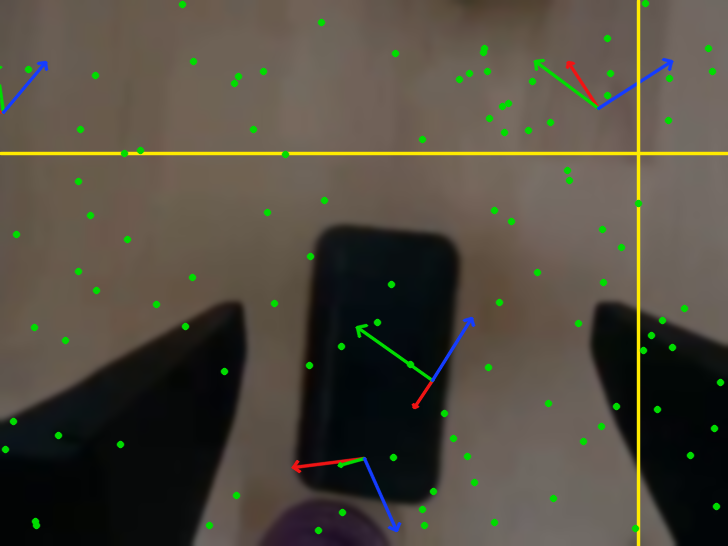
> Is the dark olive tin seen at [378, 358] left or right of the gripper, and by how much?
0.7 centimetres left
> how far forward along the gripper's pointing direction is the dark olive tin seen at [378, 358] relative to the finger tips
About 7.1 centimetres
